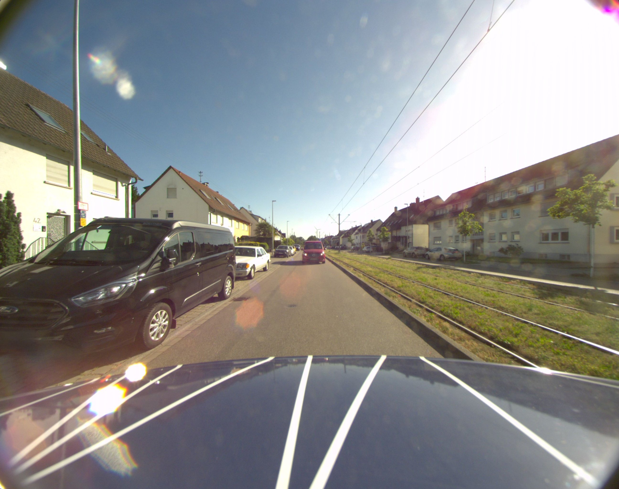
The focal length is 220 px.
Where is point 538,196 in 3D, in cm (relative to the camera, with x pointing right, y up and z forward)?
(2269, 498, 2166)

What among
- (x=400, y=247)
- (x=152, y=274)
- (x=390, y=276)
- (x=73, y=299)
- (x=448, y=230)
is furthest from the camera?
(x=400, y=247)

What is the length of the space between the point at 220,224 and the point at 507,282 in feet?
95.2

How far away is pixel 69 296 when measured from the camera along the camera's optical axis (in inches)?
101

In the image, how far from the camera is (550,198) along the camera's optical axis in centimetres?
2013

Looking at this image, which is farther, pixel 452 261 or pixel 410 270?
pixel 452 261

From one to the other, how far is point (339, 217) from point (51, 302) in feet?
124

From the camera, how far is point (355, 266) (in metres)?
16.5

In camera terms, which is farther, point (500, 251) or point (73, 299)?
point (500, 251)

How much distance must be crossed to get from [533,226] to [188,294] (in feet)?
103

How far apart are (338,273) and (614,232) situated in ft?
77.7

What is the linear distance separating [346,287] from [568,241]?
2423 cm

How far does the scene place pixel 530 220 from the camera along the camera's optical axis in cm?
2271

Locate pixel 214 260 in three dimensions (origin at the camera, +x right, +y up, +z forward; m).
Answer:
(-2.35, -0.34, 5.30)

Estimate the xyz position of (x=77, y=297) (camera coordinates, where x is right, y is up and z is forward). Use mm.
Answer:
(-2728, -593, 2540)

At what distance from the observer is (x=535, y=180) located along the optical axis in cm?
2226

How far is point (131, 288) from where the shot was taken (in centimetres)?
291

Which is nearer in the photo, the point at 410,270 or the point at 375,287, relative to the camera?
the point at 375,287

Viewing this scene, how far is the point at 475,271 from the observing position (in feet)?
46.9

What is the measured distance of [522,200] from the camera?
23.3 metres

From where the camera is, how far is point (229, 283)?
6394 mm

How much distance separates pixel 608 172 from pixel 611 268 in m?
8.62

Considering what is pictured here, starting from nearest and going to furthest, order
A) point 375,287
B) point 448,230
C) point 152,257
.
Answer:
point 152,257, point 375,287, point 448,230
